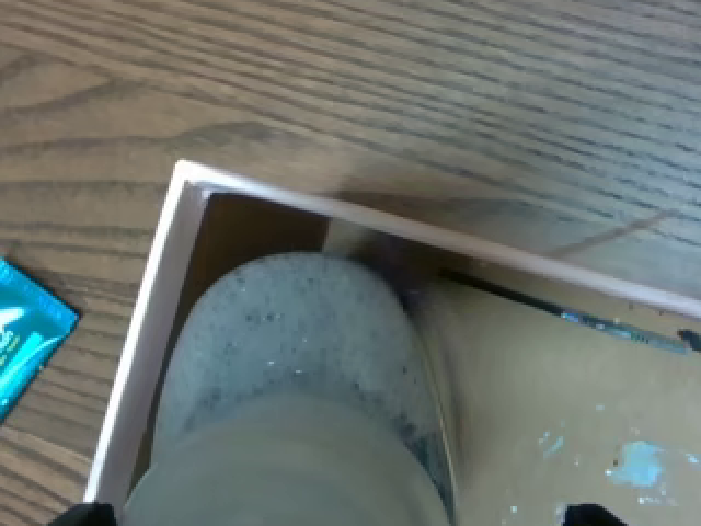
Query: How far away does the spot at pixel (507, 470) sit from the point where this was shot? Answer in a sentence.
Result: That's 7.9 inches.
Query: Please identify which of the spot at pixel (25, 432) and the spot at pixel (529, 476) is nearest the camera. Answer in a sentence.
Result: It's the spot at pixel (529, 476).
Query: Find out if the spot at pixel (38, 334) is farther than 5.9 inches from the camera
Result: yep
